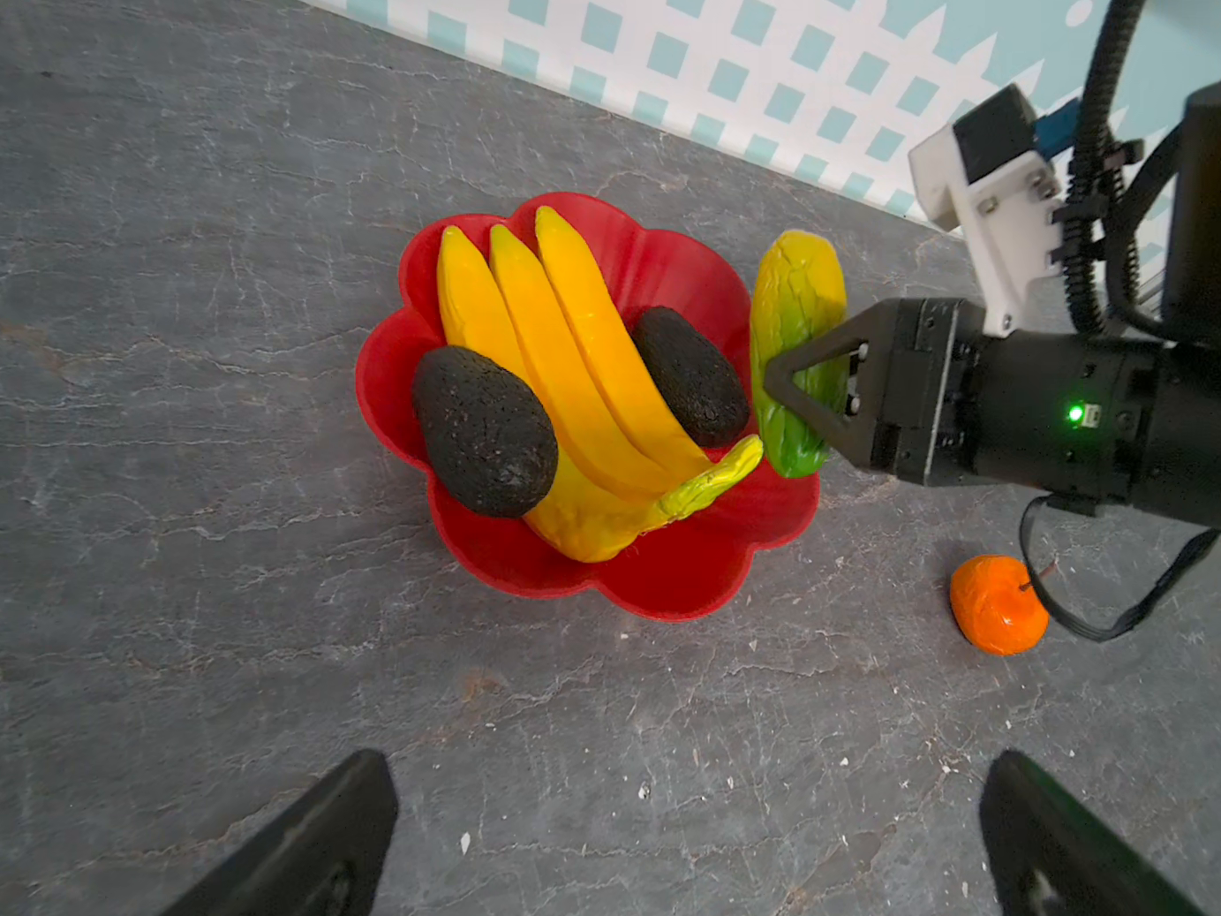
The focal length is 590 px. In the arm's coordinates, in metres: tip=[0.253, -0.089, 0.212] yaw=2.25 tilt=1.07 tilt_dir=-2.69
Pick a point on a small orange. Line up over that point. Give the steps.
Small orange: pixel (1001, 603)
Spot straight below the gripper: (498, 831)
Error right in the image ≈ 0.290 m
Error up in the image ≈ 0.114 m
Image right, in the arm's axes = (cos(yaw), sin(yaw)) = (cos(2.25), sin(2.25)) = (-0.628, 0.778)
Image up, in the arm's axes = (-sin(yaw), cos(yaw)) = (-0.778, -0.628)
Move = error right * image right + error up * image up = 0.290 * (-0.628, 0.778) + 0.114 * (-0.778, -0.628) = (-0.271, 0.154) m
Goal = tip + move = (0.253, -0.089) + (-0.271, 0.154) = (-0.018, 0.065) m
Length of the move = sqrt((-0.271)^2 + 0.154^2) = 0.312 m
Already lined up (within 0.02 m)? 0.312 >= 0.02, so no
